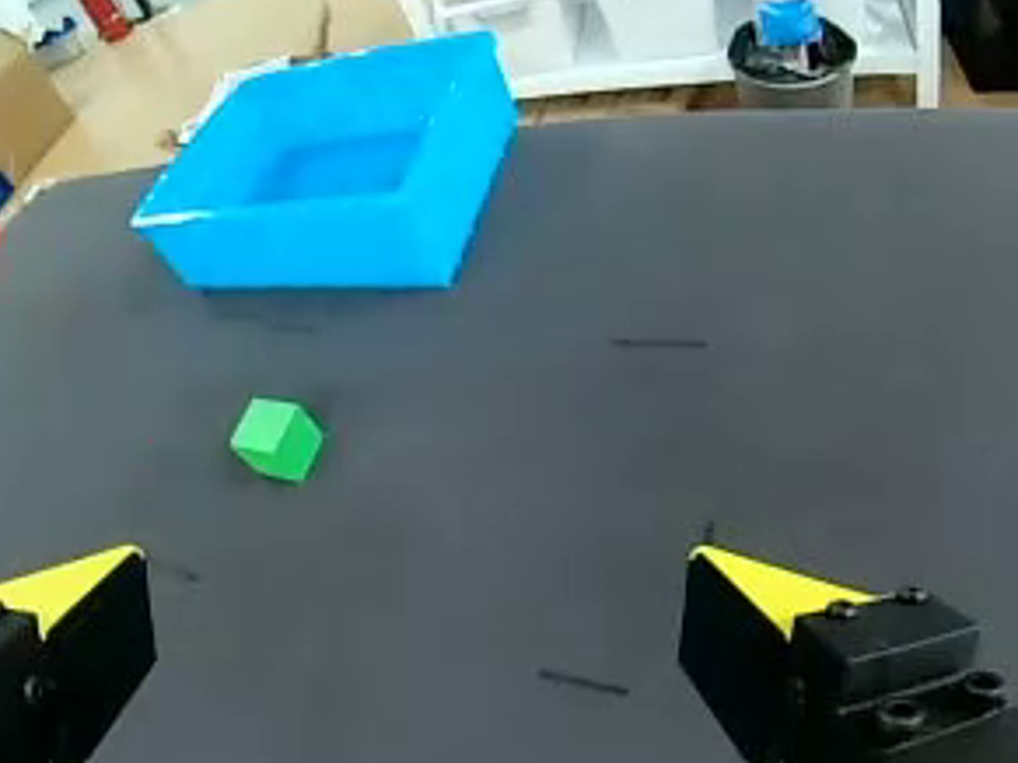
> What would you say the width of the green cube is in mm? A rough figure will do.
approximately 44 mm
